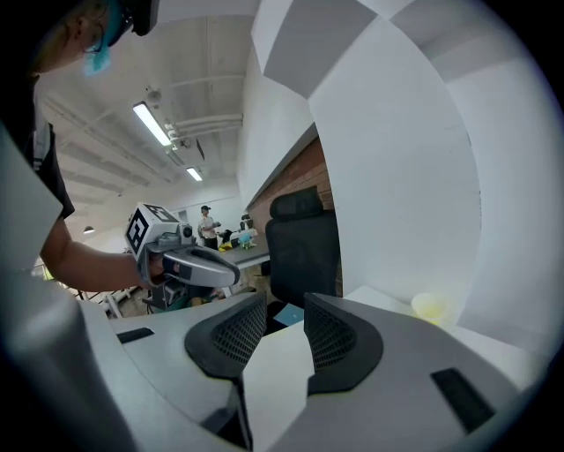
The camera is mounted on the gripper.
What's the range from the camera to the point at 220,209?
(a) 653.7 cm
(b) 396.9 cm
(b)
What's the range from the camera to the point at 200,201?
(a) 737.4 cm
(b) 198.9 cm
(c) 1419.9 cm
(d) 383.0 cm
(d)
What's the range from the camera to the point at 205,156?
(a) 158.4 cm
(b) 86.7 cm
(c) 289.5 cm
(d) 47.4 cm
(c)
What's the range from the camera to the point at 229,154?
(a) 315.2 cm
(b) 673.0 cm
(a)
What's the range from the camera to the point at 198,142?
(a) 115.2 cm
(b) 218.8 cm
(b)
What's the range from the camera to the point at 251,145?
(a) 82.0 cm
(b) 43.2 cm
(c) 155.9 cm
(c)
